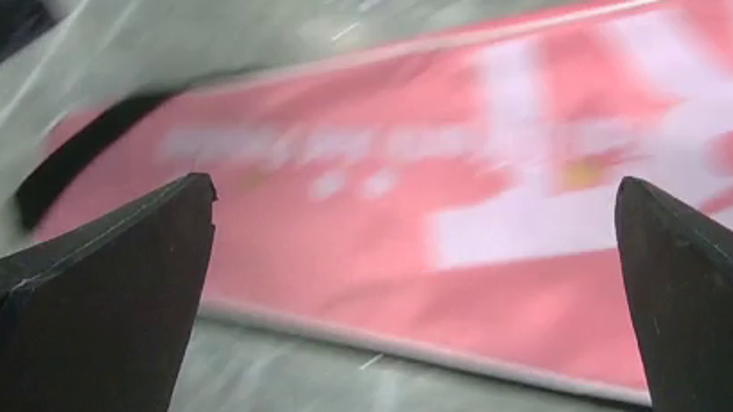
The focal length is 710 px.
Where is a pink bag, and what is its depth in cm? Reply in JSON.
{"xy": [415, 206], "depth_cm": 31.3}
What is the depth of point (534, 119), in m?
0.308
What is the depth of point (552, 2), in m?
0.339
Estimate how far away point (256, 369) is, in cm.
34.8
